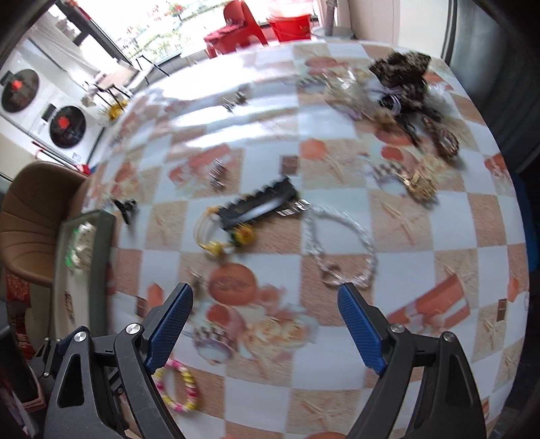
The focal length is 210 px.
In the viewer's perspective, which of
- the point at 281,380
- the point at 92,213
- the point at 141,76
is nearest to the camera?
the point at 281,380

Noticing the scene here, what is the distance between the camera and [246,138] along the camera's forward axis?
0.240m

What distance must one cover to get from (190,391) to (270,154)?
0.919 ft

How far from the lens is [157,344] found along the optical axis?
6.5 cm

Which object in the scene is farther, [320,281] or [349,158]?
[349,158]

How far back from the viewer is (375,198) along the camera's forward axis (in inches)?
7.03

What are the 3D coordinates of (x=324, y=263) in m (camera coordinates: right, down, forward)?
(0.053, 0.029, 0.176)

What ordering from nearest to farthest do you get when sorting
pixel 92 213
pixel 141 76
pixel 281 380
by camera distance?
pixel 281 380, pixel 92 213, pixel 141 76

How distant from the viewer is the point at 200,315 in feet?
0.634

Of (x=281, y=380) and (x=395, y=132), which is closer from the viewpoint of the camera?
(x=281, y=380)

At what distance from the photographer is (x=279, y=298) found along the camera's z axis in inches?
7.03

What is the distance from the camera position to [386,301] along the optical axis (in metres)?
0.151

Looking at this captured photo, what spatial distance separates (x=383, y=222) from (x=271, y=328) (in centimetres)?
14.2

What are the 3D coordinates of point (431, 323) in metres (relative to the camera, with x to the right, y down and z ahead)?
(0.155, 0.085, 0.131)

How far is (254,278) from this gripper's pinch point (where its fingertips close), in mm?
62

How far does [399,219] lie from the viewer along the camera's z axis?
0.167 m

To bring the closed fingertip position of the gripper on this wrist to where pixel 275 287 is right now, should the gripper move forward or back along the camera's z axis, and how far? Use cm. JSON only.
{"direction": "forward", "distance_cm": 5.3}

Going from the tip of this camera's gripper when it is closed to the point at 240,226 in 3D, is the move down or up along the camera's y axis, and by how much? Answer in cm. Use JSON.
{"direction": "up", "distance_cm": 4.1}

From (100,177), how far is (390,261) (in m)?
0.520

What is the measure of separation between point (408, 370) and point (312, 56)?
0.400 meters

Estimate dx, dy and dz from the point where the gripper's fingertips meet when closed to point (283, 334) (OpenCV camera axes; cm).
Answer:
(1.6, 5.5, 3.9)

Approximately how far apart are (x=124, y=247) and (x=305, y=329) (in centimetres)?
26.3

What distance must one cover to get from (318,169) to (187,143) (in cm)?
19.3

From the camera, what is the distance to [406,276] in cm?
15.2

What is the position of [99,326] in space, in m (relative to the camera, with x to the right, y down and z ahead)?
(-0.245, 0.143, 0.211)

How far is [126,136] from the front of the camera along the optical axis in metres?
0.344
